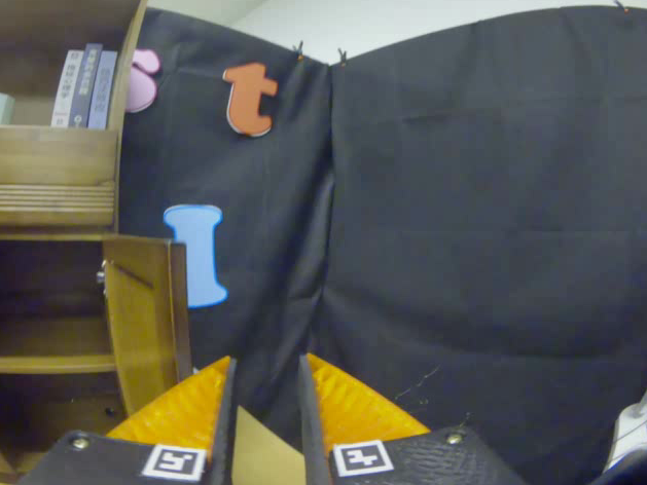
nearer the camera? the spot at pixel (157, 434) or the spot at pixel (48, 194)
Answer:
spot at pixel (157, 434)
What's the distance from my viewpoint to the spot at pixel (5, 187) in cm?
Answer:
15.0
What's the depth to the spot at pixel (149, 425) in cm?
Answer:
6.9
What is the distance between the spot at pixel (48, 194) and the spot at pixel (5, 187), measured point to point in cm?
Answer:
3.8
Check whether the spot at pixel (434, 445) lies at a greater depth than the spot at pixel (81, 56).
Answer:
no
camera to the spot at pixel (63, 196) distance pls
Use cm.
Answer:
18.4
